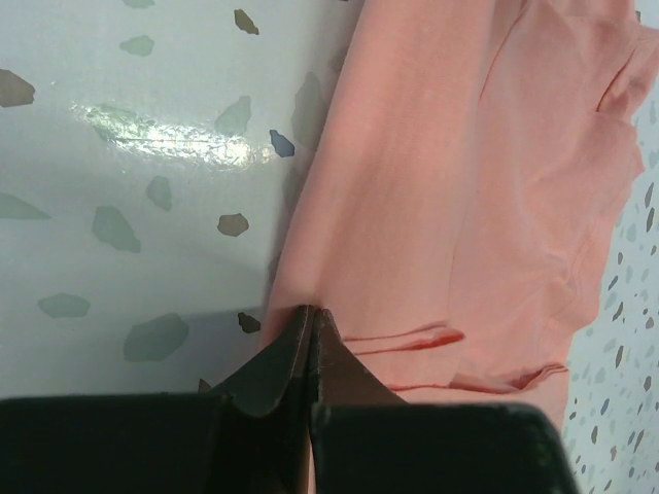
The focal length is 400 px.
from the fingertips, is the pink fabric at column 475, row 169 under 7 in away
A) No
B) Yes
B
